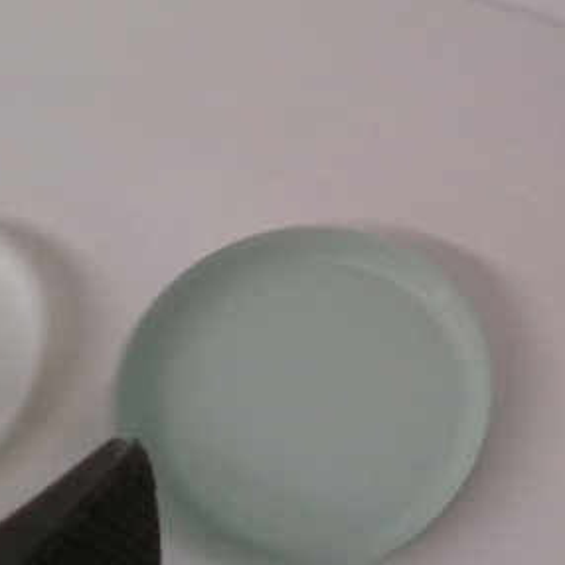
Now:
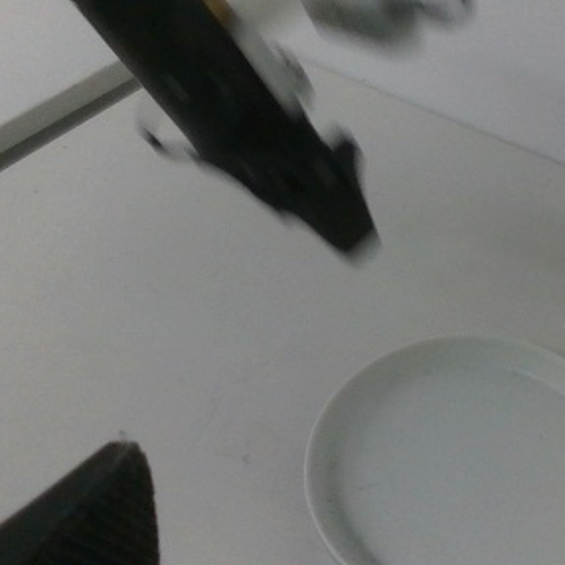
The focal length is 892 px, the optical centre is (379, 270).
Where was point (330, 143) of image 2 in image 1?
moved
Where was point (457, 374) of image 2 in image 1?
[283, 273]
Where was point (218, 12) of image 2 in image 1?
moved
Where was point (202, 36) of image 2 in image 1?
moved
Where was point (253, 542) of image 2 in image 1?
hidden
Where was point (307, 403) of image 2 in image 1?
[109, 339]
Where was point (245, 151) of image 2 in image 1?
moved
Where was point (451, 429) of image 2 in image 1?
[281, 344]
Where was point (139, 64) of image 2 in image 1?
moved
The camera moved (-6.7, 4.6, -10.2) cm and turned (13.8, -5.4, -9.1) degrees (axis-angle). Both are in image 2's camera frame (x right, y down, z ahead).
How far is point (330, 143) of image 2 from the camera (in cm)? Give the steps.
In image 1: it moved, so can't triangulate
Estimated depth ≈ 42.0 cm
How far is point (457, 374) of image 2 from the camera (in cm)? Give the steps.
In image 1: (283, 273)
Lens distortion: small
Corrected for the turn = (283, 273) rotated by (-13.8, 5.4, 9.1) degrees = (349, 482)
Parallax in x = 349 − 457 = -108 px
Pixels from centre = 349 − 379 = -30 px
Depth = (focal length × move right − pixels from centre × move ahead) ÷ parallax = (892 × (-6.7) − (-30) × (-10.2)) ÷ (-108) = (-5976.4 − 306) ÷ (-108) = -6282.4 ÷ (-108) = 58.2 cm
